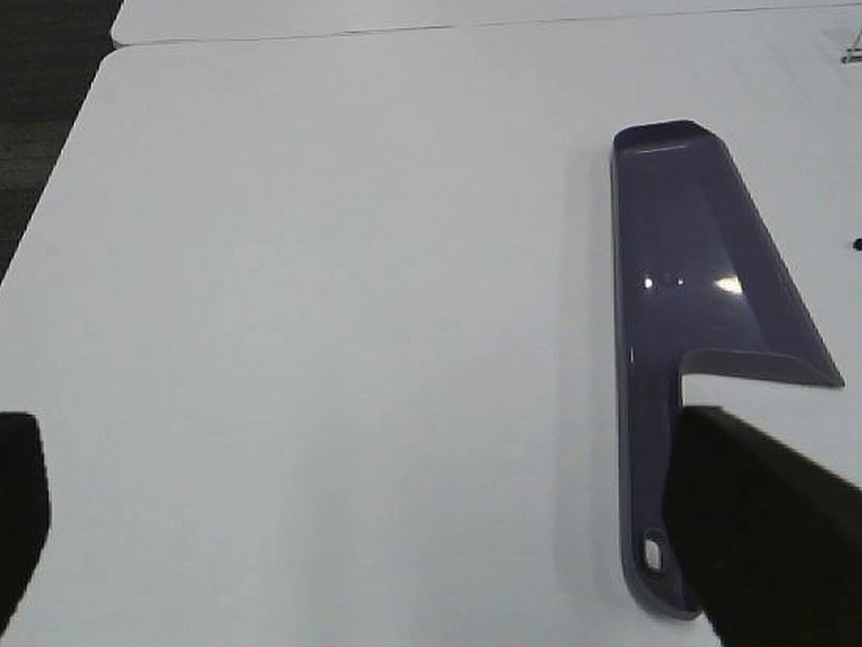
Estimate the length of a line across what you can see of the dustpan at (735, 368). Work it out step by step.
True size ≈ 11.7 cm
Endpoints: (615, 372), (835, 366)
Apparent size = √((835 − 615)² + (372 − 366)²) = 220 px
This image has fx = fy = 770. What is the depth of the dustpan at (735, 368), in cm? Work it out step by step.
Depth = focal length × true size / apparent size = 770 × 11.7 / 220 = 41.0 cm
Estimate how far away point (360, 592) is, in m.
0.368
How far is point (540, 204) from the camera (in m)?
0.525
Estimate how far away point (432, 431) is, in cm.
42.0
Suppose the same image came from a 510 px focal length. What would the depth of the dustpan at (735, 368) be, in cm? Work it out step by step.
Depth = focal length × true size / apparent size = 510 × 11.7 / 220 = 27.1 cm
